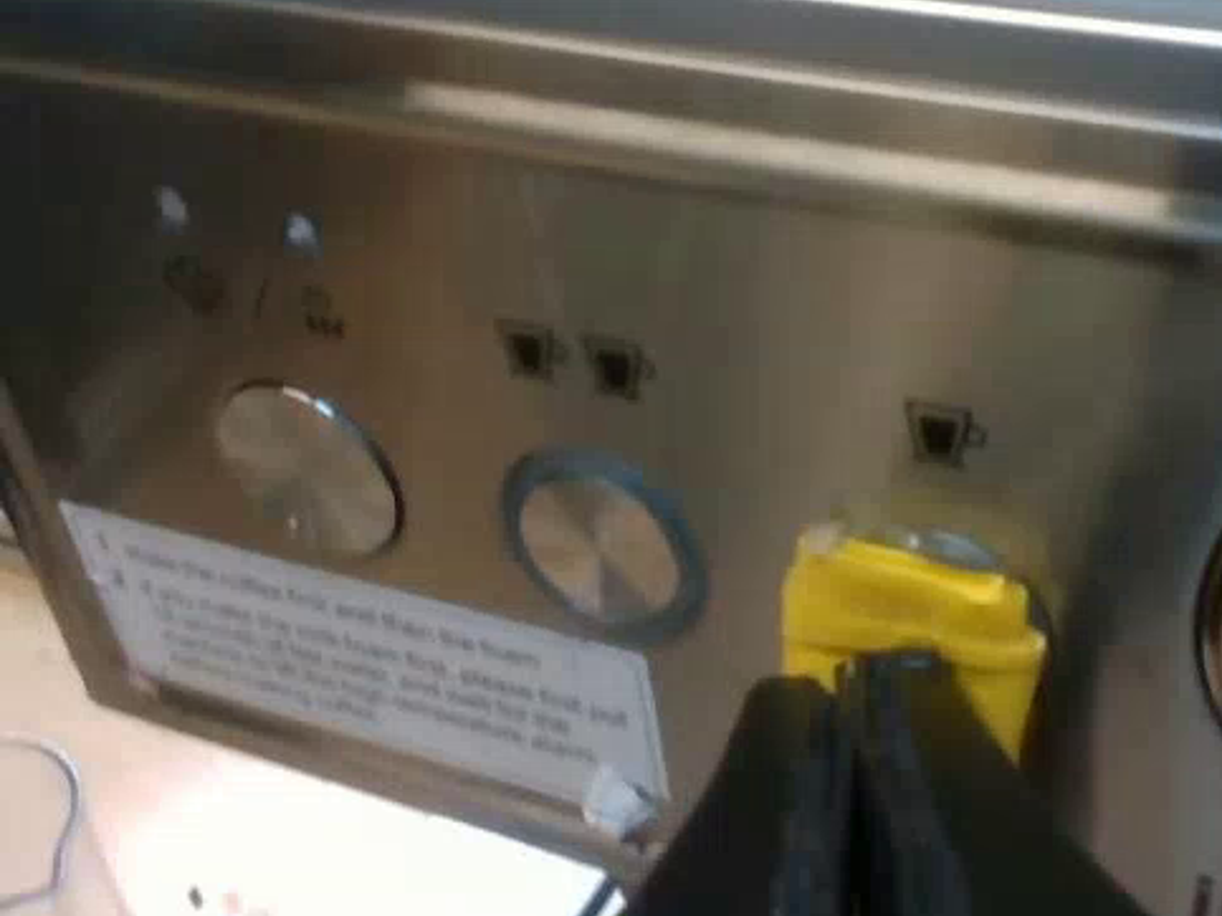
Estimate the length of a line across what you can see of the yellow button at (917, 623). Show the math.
Real span: about 2.3 cm
Opposite edges: (785, 572), (1042, 671)
Apparent span = sqrt((1042 - 785)^2 + (671 - 572)^2) = 275 px
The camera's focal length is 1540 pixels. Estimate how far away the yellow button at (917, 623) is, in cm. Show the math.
Distance = focal length * real span / apparent span = 1540 * 2.3 / 275 = 12.9 cm
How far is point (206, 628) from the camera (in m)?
0.168
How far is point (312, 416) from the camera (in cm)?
14.3
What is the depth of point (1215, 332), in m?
0.110
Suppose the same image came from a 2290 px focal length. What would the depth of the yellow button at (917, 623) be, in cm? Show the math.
Distance = focal length * real span / apparent span = 2290 * 2.3 / 275 = 19.2 cm
